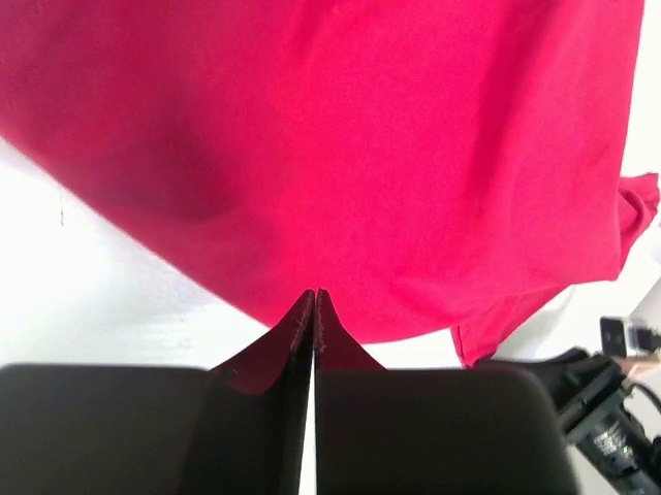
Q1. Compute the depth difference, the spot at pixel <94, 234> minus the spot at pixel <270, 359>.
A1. 6.4 cm

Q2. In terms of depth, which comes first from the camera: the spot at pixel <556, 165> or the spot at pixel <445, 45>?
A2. The spot at pixel <445, 45>

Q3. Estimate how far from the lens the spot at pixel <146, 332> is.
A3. 18.4 cm

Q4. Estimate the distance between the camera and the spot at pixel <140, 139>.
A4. 14.1 cm

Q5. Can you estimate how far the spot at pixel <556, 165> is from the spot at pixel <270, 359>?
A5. 22.4 cm

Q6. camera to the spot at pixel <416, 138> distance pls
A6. 21.2 cm

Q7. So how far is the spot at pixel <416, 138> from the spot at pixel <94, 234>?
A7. 15.6 cm

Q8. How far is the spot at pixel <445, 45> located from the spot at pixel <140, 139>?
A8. 14.3 cm

